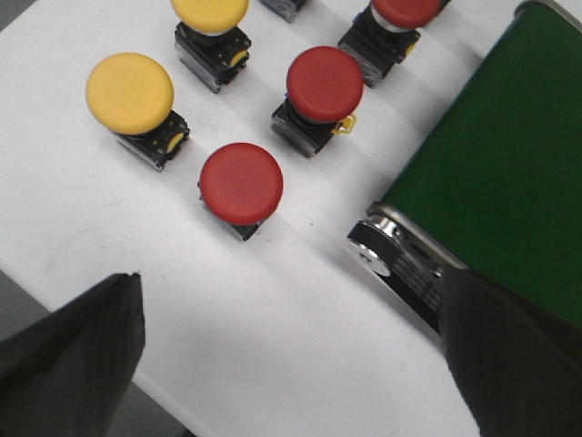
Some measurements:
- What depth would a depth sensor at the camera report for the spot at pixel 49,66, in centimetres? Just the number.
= 27.4
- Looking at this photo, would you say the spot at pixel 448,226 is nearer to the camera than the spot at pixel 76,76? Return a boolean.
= true
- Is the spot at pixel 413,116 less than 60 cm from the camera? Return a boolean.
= true
